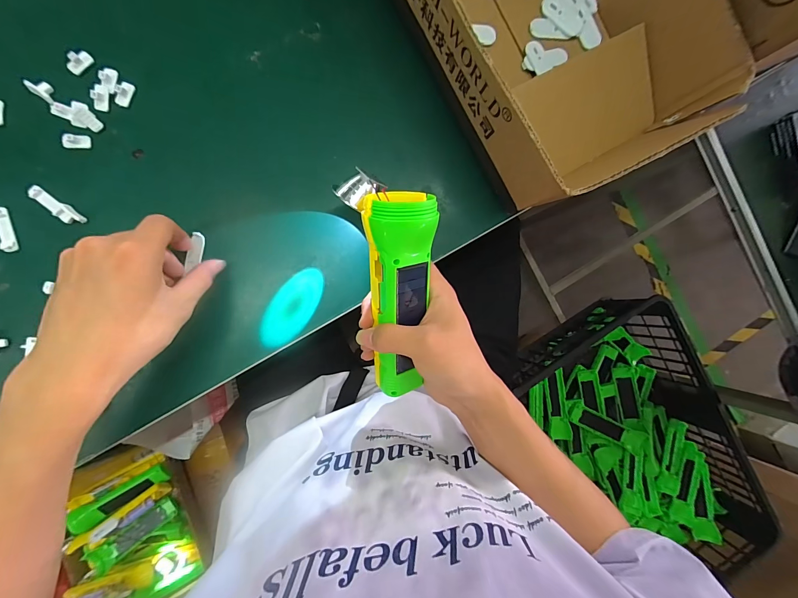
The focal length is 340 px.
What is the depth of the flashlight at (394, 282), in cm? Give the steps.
Edge pixels: (397, 191), (415, 390)
Physical size ≈ 15.8 cm
Apparent size = sqrt((415 - 397)^2 + (390 - 191)^2) = 200 px
Depth = focal length * physical size / apparent size = 340 * 15.8 / 200 = 26.9 cm
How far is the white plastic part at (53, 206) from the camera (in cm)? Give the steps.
Edge pixels: (28, 188), (84, 223)
Physical size ≈ 5.5 cm
Apparent size = sqrt((84 - 28)^2 + (223 - 188)^2) = 66 px
Depth = focal length * physical size / apparent size = 340 * 5.5 / 66 = 28.3 cm
